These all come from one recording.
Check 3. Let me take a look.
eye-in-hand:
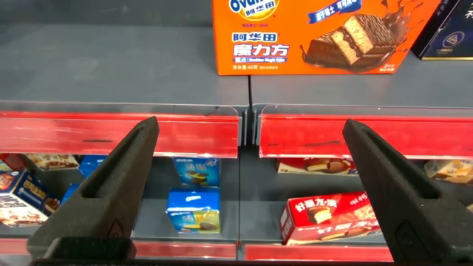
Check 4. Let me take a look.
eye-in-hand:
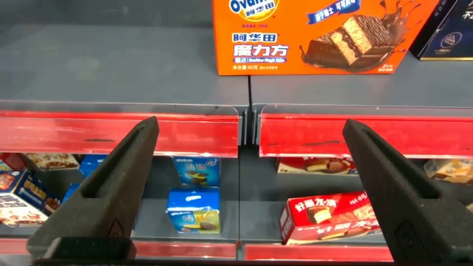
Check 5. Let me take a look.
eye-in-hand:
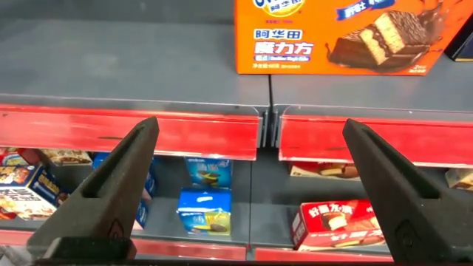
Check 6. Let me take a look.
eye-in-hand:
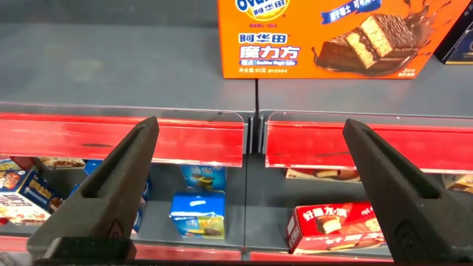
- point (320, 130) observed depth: 192 millimetres.
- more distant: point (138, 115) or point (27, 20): Point (27, 20).
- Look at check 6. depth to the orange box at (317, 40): 191 millimetres.
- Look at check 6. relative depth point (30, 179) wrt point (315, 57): 243 millimetres.
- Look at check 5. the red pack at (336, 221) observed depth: 439 millimetres.
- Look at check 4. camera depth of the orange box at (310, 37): 207 millimetres.
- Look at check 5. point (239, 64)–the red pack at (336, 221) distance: 363 millimetres.
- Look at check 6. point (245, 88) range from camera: 214 millimetres.
